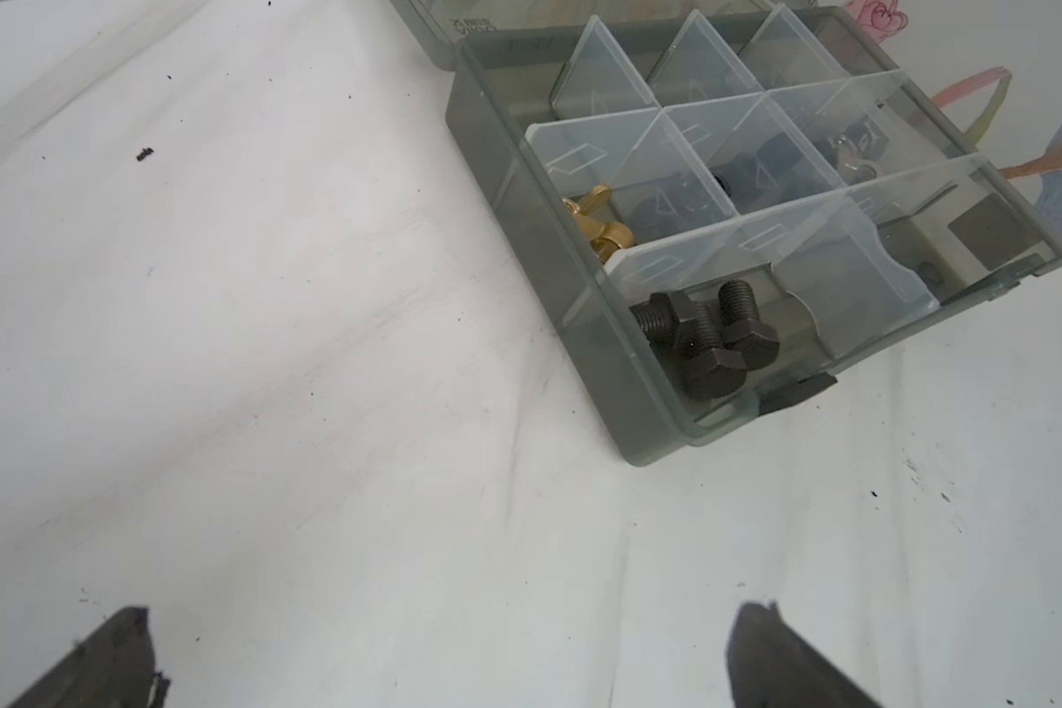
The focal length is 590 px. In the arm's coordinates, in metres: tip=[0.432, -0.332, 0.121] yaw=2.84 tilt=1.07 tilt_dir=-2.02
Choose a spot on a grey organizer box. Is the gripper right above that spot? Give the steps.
Grey organizer box: pixel (867, 240)
Going straight down, the gripper lands at: (356, 677)
Gap right in the picture ≈ 0.216 m
Gap up in the picture ≈ 0.163 m
Picture right, in the arm's axes = (cos(yaw), sin(yaw)) = (cos(2.84), sin(2.84)) = (-0.955, 0.297)
Picture up, in the arm's axes = (-sin(yaw), cos(yaw)) = (-0.297, -0.955)
Move = gap right * picture right + gap up * picture up = 0.216 * (-0.955, 0.297) + 0.163 * (-0.297, -0.955) = (-0.255, -0.092) m
New position = tip + move = (0.432, -0.332) + (-0.255, -0.092) = (0.177, -0.424) m
Length of the move = sqrt((-0.255)^2 + (-0.092)^2) = 0.271 m
Lined up (within 0.02 m)? 0.271 >= 0.02, so no
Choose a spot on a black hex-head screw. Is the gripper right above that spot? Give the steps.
Black hex-head screw: pixel (751, 338)
Going straight down, the gripper lands at: (356, 677)
Gap right in the picture ≈ 0.160 m
Gap up in the picture ≈ 0.121 m
Picture right, in the arm's axes = (cos(yaw), sin(yaw)) = (cos(2.84), sin(2.84)) = (-0.955, 0.297)
Picture up, in the arm's axes = (-sin(yaw), cos(yaw)) = (-0.297, -0.955)
Move = gap right * picture right + gap up * picture up = 0.160 * (-0.955, 0.297) + 0.121 * (-0.297, -0.955) = (-0.189, -0.068) m
New position = tip + move = (0.432, -0.332) + (-0.189, -0.068) = (0.243, -0.400) m
Length of the move = sqrt((-0.189)^2 + (-0.068)^2) = 0.201 m
Lined up (within 0.02 m)? 0.201 >= 0.02, so no
